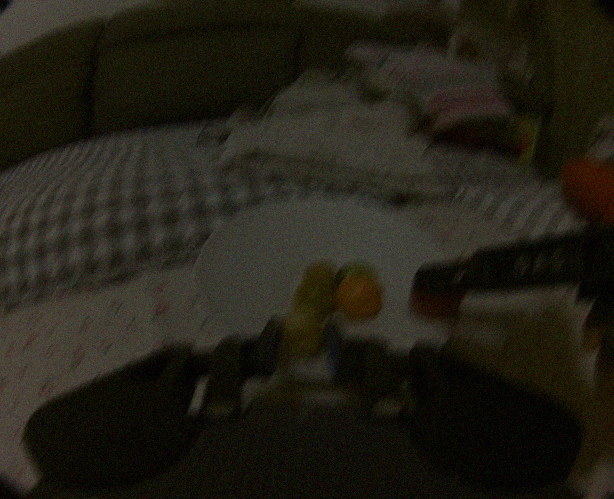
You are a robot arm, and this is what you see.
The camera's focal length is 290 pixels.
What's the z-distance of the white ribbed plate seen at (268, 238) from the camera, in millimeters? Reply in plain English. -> The white ribbed plate seen at (268, 238) sits about 269 mm away.
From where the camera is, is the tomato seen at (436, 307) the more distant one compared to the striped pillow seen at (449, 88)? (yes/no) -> No
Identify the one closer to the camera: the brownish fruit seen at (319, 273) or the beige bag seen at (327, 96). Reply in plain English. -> The brownish fruit is closer to the camera.
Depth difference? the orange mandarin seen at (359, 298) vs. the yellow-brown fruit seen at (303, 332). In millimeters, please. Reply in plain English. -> Roughly 59 mm farther from the camera.
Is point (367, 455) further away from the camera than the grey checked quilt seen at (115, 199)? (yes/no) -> No
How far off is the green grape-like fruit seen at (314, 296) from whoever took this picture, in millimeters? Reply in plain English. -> That's 209 mm.
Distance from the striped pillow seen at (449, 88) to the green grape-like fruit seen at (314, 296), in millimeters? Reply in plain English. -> Straight line: 545 mm.
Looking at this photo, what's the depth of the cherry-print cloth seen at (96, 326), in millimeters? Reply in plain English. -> 192 mm or so.
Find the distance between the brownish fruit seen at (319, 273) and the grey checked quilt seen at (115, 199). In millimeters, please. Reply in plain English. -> It's about 227 mm.
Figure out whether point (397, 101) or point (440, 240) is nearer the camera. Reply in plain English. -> Closer: point (440, 240)
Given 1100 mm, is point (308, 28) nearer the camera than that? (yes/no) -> Yes
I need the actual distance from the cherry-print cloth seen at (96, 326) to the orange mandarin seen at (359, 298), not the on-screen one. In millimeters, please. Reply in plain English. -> 219 mm
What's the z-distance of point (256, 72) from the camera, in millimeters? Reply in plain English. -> 622 mm from the camera.
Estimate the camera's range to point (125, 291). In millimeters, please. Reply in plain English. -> Roughly 224 mm from the viewpoint.
